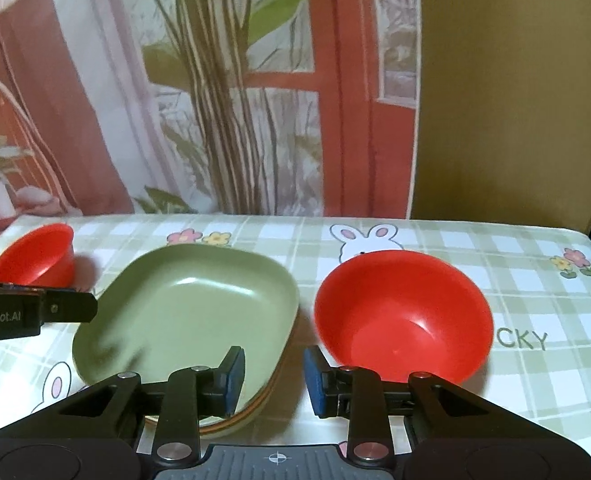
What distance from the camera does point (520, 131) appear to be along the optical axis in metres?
0.348

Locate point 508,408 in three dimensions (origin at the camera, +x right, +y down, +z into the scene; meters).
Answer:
(0.161, 0.118, 0.185)

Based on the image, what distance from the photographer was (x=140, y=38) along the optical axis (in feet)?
0.987

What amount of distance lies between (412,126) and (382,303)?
207 mm

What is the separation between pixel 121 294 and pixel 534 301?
14.88 inches

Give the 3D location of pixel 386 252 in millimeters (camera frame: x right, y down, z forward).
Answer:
(69, 9, 245)

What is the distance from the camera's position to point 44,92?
32.8 centimetres

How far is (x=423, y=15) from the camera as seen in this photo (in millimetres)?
295

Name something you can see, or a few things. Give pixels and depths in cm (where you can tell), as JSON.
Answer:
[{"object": "green plate", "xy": [186, 311], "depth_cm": 26.4}, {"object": "checked tablecloth", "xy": [558, 302]}]

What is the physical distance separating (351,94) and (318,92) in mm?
36

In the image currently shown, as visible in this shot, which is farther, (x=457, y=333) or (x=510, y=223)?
(x=510, y=223)

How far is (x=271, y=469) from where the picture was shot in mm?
47

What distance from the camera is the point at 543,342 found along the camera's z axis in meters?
0.221

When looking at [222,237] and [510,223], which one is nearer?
[222,237]

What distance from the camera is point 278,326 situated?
0.241 meters

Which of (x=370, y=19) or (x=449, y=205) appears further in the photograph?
(x=449, y=205)

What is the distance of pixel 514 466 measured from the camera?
41mm

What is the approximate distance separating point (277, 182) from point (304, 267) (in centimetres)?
14.8
